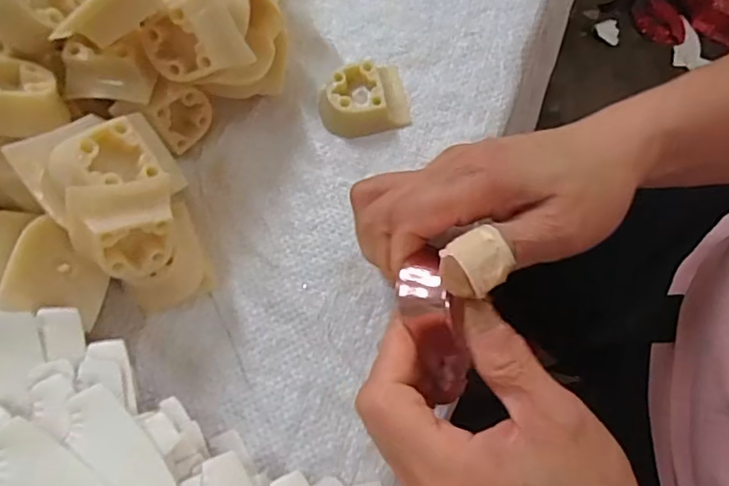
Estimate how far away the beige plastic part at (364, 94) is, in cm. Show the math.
Edge pixels: (318, 100), (408, 101)
True span: about 4.9 cm
Span in the image = sqrt((408 - 318)^2 + (101 - 100)^2) = 90 px
Focal length: about 570 px
Depth = focal length * true span / span in the image = 570 * 4.9 / 90 = 31.0 cm
